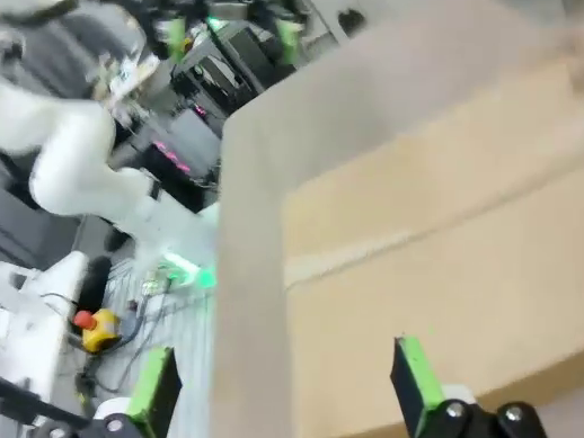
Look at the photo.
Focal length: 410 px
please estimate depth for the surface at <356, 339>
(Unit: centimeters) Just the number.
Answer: 28.1
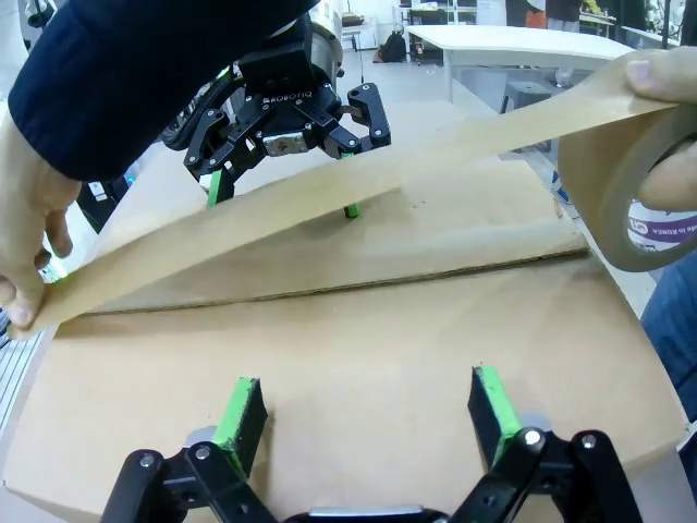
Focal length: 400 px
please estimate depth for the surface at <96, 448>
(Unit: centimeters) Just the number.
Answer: 14.9
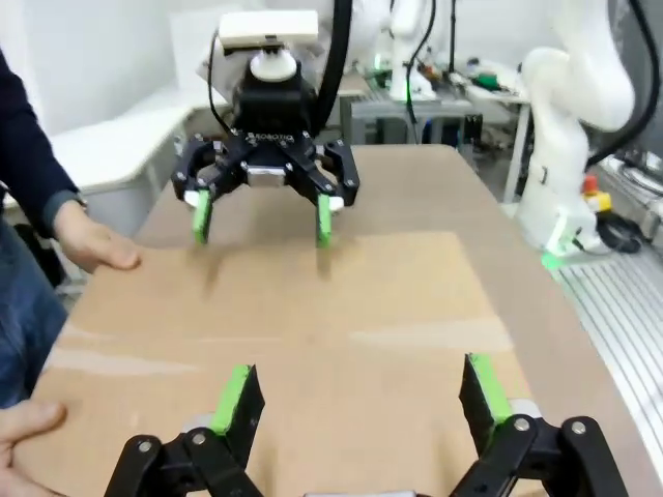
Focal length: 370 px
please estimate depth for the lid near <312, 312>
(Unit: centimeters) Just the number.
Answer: 25.8
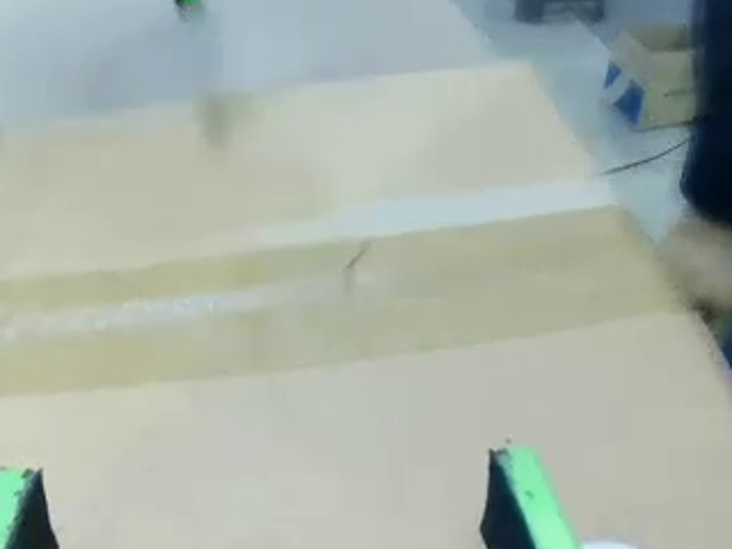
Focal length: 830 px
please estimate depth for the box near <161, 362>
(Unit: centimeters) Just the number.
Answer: 21.2
